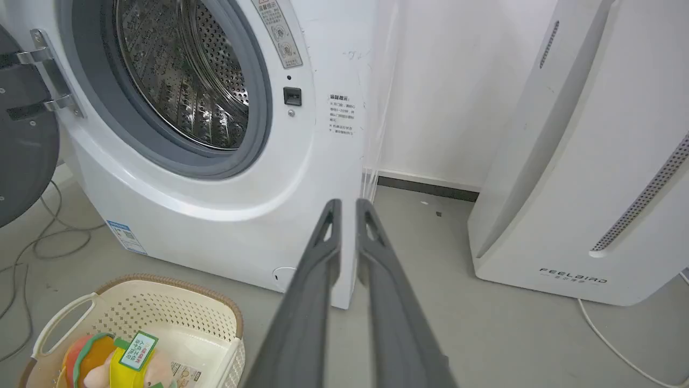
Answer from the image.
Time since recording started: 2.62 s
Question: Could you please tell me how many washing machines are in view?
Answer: One washing machine.

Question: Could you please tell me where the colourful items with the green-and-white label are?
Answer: They are in the cream basket.

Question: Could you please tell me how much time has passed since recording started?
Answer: It has been 2.62 seconds since recording started.

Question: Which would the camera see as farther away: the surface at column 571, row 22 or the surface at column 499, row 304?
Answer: Probably the surface at column 499, row 304.

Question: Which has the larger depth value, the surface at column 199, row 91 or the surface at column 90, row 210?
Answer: That's the surface at column 90, row 210.

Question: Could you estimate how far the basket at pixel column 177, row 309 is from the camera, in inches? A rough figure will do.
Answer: I'd say 20 inches.

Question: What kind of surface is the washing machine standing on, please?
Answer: A plain grey floor.

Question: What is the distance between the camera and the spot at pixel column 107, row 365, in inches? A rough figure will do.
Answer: That's 16 inches.

